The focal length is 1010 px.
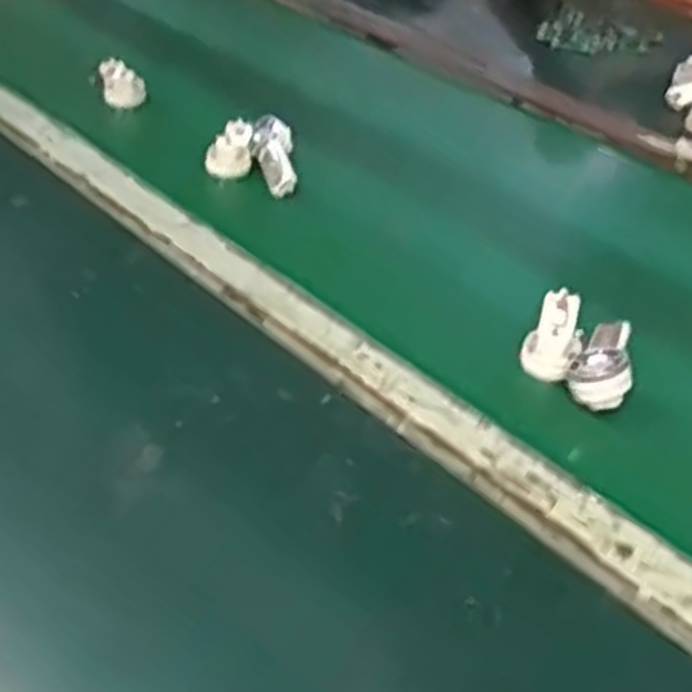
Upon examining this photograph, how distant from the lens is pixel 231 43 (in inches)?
48.76

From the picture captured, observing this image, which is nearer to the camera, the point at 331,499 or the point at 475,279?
the point at 331,499

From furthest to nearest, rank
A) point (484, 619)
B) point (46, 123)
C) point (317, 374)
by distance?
point (46, 123) > point (317, 374) > point (484, 619)

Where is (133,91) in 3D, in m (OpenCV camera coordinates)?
(-0.206, -0.248, 0.984)

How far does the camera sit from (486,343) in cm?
106.6

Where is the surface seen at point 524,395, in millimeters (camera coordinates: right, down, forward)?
(186, 52, 1051)

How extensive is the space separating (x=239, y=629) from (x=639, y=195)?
654 millimetres

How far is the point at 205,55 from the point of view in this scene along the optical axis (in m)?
1.265

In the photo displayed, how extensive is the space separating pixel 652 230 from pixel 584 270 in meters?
0.077

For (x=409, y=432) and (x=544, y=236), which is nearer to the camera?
(x=409, y=432)

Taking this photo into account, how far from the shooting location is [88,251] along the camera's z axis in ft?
2.556

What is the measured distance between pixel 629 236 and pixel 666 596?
0.549 meters

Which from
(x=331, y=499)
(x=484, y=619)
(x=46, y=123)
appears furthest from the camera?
(x=46, y=123)

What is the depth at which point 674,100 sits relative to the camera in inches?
39.40

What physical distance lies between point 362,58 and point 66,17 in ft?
1.719

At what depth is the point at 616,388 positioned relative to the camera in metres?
0.642

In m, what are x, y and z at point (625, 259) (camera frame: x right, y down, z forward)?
(0.282, -0.087, 1.020)

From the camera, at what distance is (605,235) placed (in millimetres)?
1021

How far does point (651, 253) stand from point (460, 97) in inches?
10.00

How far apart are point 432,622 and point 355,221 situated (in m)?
0.613

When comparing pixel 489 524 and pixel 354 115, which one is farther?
pixel 354 115

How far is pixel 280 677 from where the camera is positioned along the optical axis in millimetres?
513

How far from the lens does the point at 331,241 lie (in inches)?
42.73
